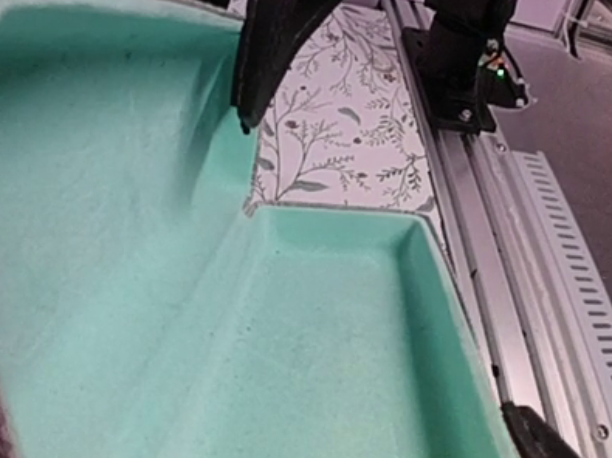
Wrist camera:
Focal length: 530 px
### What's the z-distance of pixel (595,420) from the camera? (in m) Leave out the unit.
0.283

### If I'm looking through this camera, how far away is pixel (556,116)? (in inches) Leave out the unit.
20.8

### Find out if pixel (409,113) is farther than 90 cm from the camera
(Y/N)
N.

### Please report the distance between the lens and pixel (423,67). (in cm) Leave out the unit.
52.1

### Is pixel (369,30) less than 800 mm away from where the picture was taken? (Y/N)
Y.

